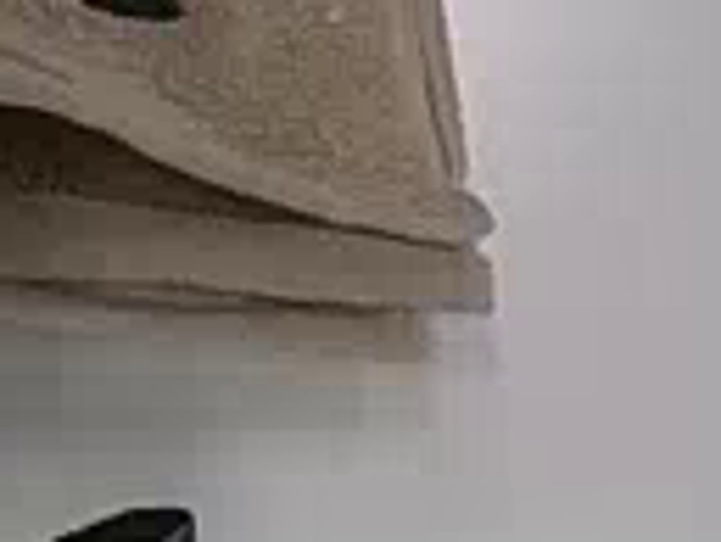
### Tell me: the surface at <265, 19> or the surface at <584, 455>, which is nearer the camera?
The surface at <265, 19> is closer to the camera.

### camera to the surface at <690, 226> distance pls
37.9 centimetres or so.

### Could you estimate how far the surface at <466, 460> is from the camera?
I'd estimate 31.0 centimetres.

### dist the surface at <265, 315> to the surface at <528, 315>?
Straight line: 7.9 centimetres.

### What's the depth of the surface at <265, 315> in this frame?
Depth: 29.6 centimetres.

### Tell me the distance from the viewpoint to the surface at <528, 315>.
Depth: 33.6 centimetres.

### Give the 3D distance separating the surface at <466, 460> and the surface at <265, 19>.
approx 11.8 centimetres

